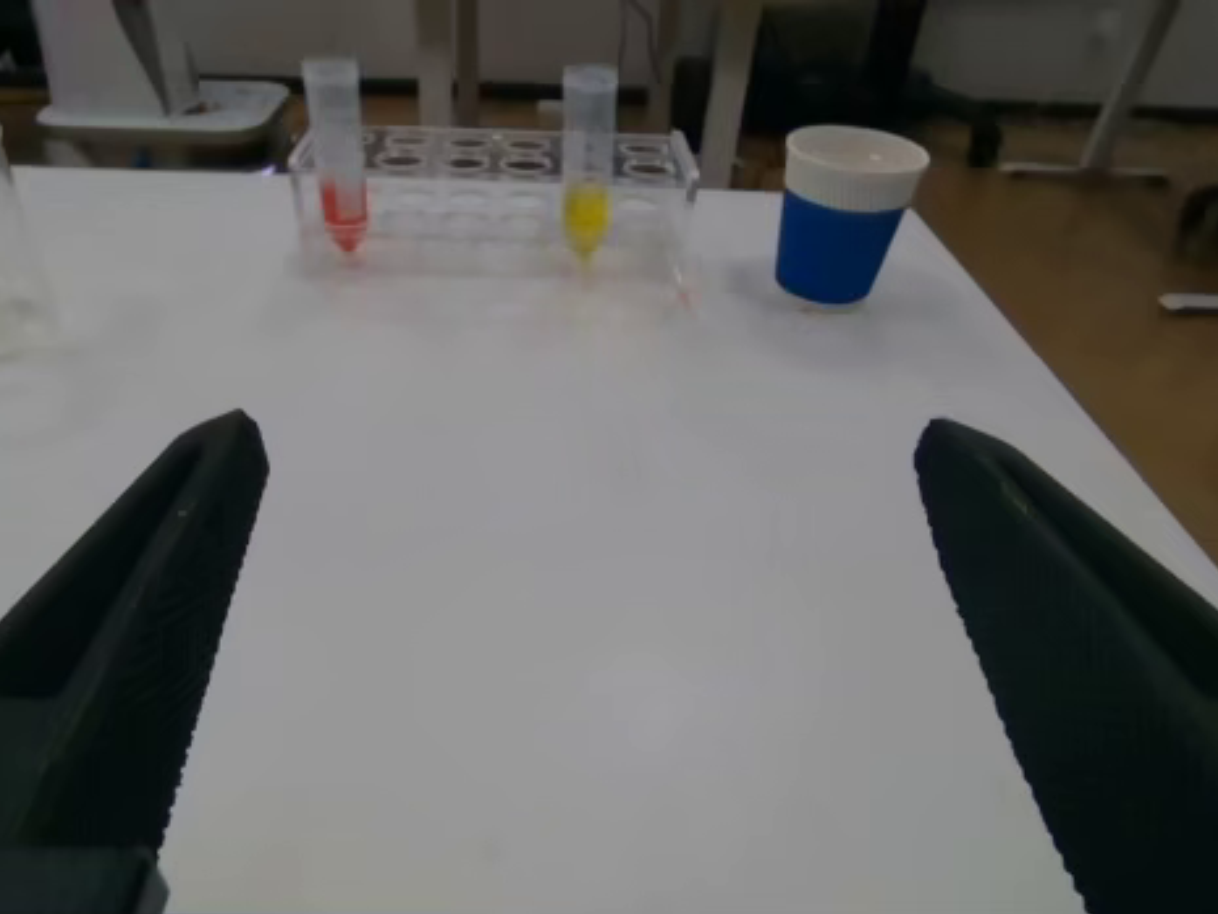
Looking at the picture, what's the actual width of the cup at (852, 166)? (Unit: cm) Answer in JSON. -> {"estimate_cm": 6.5}
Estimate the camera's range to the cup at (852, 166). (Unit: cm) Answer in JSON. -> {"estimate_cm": 45.6}
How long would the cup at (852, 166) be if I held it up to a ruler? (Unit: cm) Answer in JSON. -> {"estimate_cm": 10.3}
